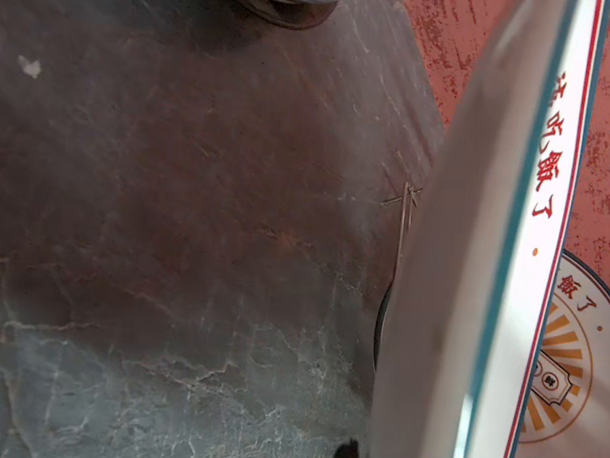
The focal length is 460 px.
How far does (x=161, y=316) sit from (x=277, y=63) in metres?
0.153

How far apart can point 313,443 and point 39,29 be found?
23.0 cm

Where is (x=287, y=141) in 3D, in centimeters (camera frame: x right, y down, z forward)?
(-0.8, -4.9, 27.9)

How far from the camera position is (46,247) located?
0.524ft

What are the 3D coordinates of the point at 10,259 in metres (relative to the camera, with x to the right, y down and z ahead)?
(-0.085, 0.008, 0.151)

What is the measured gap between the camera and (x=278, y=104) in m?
0.274

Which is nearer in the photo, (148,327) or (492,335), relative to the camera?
(492,335)

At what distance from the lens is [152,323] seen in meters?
0.191

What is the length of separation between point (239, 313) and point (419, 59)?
406 millimetres

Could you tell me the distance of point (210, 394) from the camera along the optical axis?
21.4 cm

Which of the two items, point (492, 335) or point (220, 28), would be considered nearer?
point (492, 335)

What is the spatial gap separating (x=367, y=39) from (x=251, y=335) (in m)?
0.268

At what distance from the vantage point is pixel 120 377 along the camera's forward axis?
17.9cm

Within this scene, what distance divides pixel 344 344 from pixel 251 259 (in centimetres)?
10.9

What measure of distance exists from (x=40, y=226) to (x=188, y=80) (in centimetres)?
8.9

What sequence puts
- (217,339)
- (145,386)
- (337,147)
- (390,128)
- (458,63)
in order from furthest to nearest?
1. (458,63)
2. (390,128)
3. (337,147)
4. (217,339)
5. (145,386)

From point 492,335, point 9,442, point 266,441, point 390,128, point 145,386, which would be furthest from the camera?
point 390,128

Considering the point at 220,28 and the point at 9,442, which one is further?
the point at 220,28

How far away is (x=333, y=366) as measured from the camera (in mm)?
304

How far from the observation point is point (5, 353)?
149 mm

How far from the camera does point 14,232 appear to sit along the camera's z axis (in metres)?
0.153

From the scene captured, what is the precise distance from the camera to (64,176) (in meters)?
0.165

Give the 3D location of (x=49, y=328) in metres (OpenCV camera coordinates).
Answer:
(-0.078, 0.029, 0.160)
